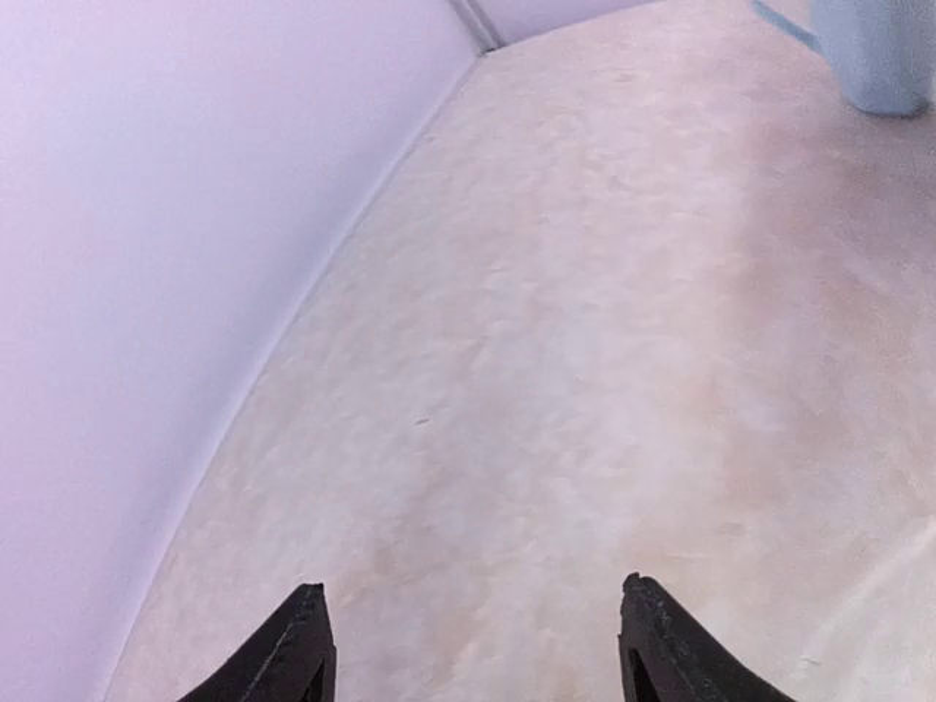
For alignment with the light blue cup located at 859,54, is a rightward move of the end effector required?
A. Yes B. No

A

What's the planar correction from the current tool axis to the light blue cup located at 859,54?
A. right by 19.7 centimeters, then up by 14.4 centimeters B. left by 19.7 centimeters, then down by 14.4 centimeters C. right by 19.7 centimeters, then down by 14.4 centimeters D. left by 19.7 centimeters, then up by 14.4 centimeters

A

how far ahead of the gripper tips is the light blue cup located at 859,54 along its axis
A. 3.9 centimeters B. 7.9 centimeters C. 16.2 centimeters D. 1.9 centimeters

C

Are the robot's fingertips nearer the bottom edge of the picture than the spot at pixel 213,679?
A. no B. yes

A

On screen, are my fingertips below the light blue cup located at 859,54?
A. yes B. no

A

